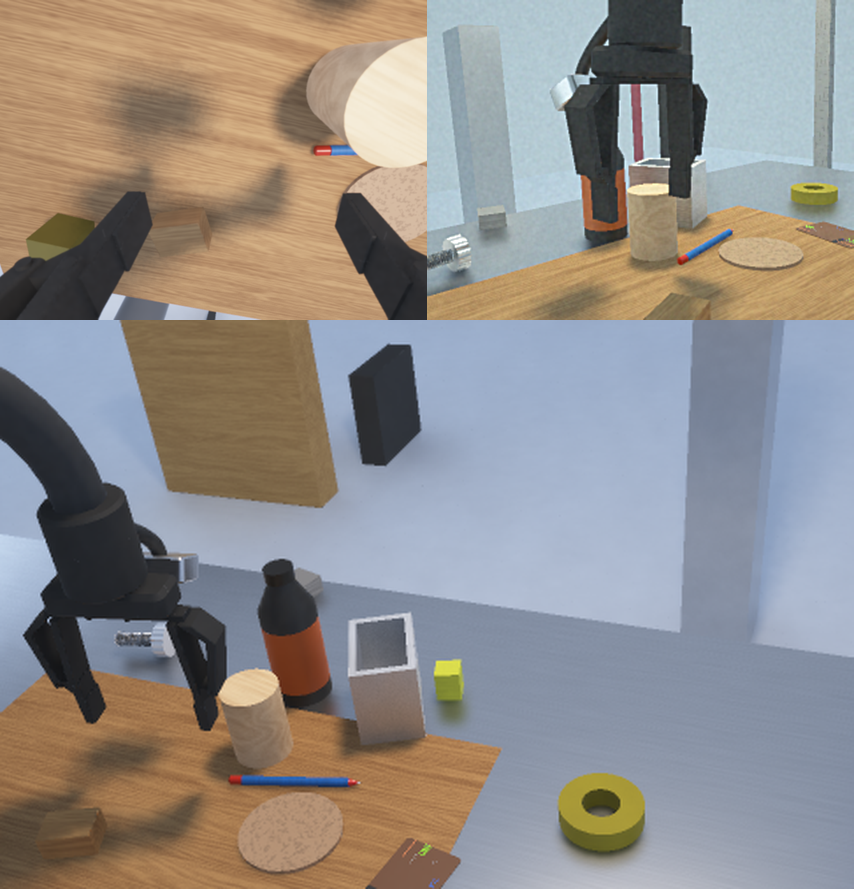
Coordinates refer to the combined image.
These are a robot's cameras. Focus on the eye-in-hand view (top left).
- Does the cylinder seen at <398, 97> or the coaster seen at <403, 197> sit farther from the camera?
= coaster
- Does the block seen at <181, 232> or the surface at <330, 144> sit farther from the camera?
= block seen at <181, 232>
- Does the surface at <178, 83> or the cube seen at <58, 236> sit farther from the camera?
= cube seen at <58, 236>
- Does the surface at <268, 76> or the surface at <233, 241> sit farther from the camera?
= surface at <233, 241>
